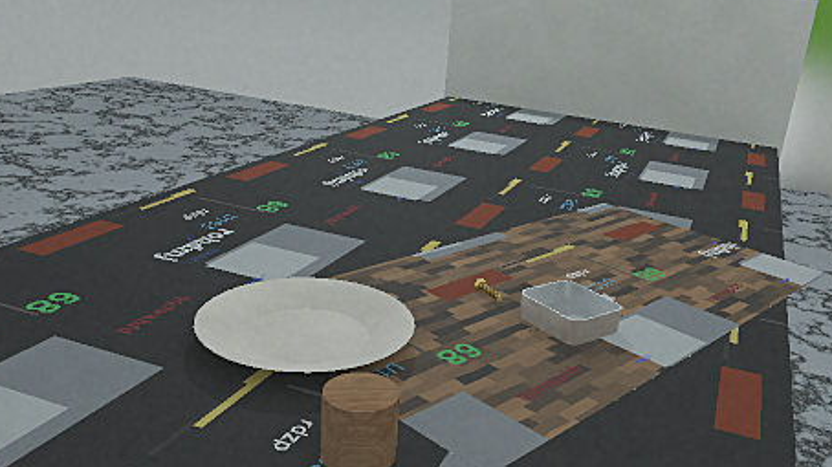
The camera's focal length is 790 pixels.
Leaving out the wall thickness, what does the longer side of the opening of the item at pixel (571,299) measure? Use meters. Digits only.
0.082
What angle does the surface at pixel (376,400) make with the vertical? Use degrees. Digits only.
89
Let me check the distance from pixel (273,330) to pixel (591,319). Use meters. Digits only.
0.306
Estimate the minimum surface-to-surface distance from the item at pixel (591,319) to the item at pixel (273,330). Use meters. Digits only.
0.125
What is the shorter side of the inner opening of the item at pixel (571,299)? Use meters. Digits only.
0.073
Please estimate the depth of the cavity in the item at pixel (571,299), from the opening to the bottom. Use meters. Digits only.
0.025
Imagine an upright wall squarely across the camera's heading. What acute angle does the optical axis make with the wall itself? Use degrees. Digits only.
71
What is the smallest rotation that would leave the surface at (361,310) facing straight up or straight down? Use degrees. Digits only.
21
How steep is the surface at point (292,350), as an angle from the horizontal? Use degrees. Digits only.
0
